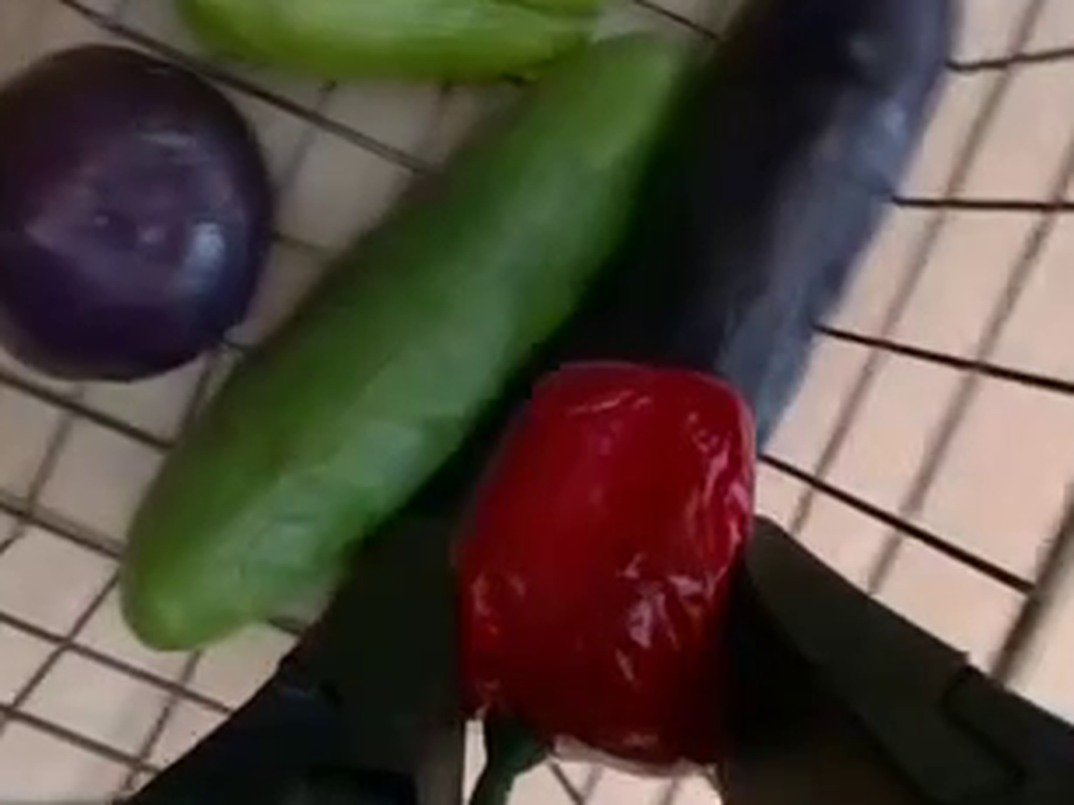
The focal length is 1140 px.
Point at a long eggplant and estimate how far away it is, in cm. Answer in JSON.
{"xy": [795, 141], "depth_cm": 20.3}
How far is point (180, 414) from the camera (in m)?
0.27
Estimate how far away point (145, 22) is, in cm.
26.1
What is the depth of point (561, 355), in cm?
23.0
